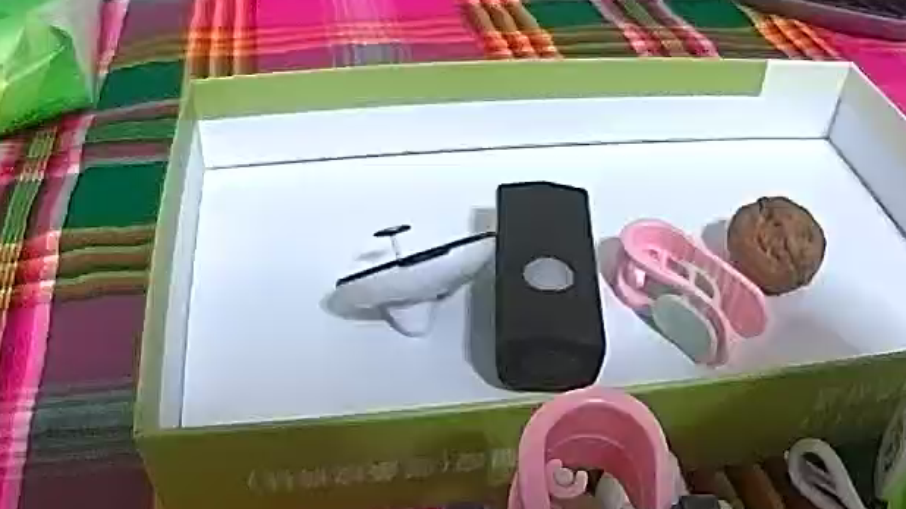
the walnut at (x=777, y=242) aperture needed: 1.2 inches
